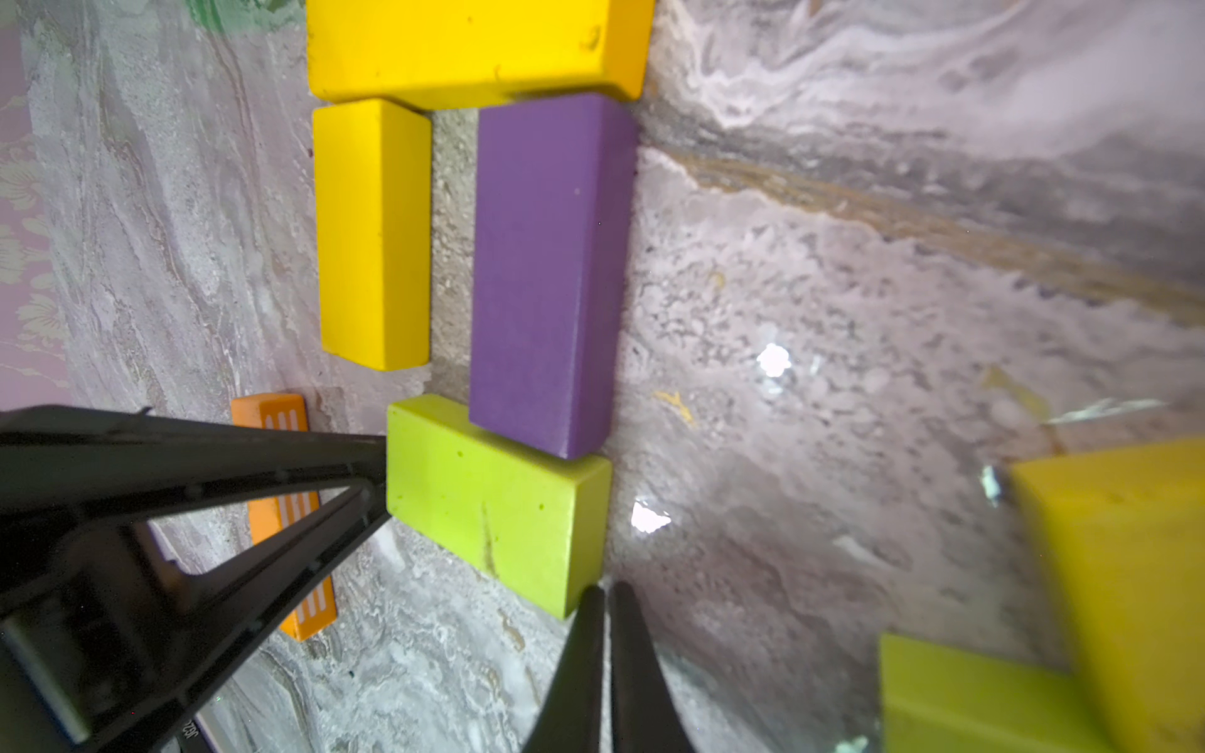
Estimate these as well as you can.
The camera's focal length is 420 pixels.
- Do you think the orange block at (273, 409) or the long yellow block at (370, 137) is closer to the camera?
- the long yellow block
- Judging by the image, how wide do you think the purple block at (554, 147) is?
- 31 millimetres
